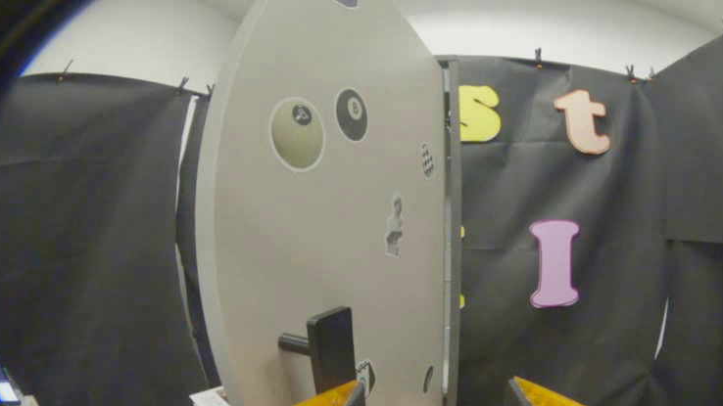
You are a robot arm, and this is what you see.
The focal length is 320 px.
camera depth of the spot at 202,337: 1114 mm
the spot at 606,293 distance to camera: 779 mm
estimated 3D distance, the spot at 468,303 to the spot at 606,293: 481 mm
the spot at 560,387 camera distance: 769 mm
